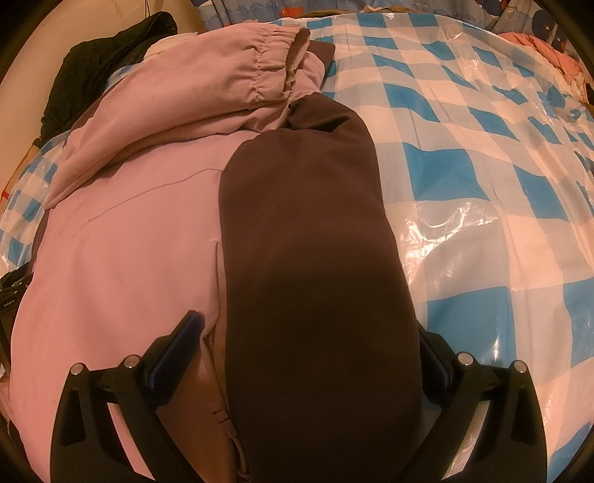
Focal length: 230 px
Q: Point x=263, y=215 vs point x=428, y=347: is the first one farther from the camera? Format: JSON
A: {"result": true}
Q: Depth to point x=342, y=368, please. [cm] Format: JSON
A: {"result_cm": 7.1}
Q: Distance of point x=342, y=391 from the lens, in cm? Format: JSON
A: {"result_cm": 6.7}
Q: Which one is more in the foreground, point x=371, y=345 or point x=411, y=249? Format: JSON
A: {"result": "point x=371, y=345"}
Q: What depth does the camera see point x=384, y=362 at, in cm? Format: JSON
A: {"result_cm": 7.1}
